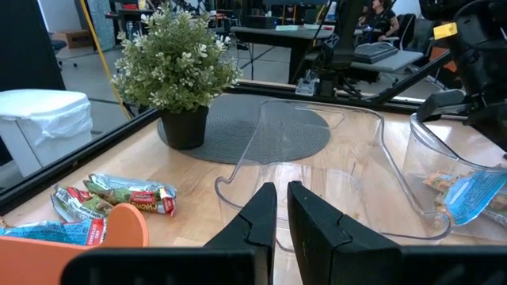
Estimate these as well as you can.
How far does the hand need to go straight ahead to be even with the potted plant @ (177, 72)?
(A) 15.0 cm
(B) 28.0 cm
=> (B) 28.0 cm
left or right of the gripper, the potted plant @ (177, 72)?
(A) right
(B) left
=> (B) left
Measure how far the potted plant @ (177, 72) sits above or below the gripper's centerline in the wrist view.
(A) 2.9 cm up
(B) 2.9 cm down
=> (A) 2.9 cm up
